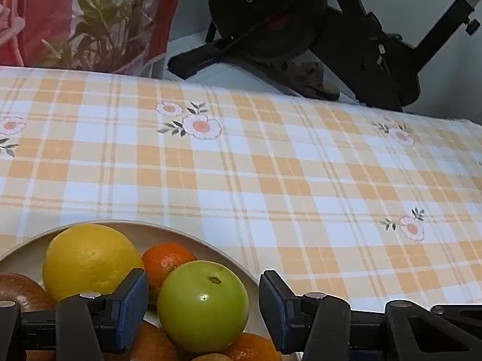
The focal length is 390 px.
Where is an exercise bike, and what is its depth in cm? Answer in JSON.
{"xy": [272, 13], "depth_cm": 126.0}
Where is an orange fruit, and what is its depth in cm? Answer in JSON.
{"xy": [255, 354], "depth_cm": 19.5}
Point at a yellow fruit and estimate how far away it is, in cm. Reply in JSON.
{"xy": [88, 257], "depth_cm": 18.8}
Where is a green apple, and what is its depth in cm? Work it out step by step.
Position in the image: (202, 300)
Endpoints: (168, 335), (237, 276)
Span in pixels = √((237 - 168)² + (335 - 276)²) = 91 px
Actual span ≈ 4.6 cm
Depth = focal length × actual span / span in pixels = 390 × 4.6 / 91 = 19.7 cm
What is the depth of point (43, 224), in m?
0.266
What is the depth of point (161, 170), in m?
0.329
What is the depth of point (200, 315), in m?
0.179
